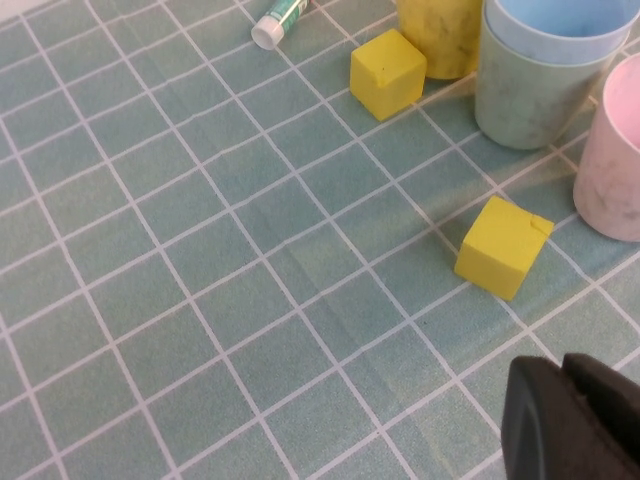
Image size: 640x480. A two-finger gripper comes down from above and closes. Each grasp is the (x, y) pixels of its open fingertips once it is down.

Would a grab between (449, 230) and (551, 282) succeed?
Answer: Yes

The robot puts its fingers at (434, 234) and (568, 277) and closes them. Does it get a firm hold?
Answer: Yes

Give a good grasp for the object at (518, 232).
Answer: [[450, 234], [547, 282]]

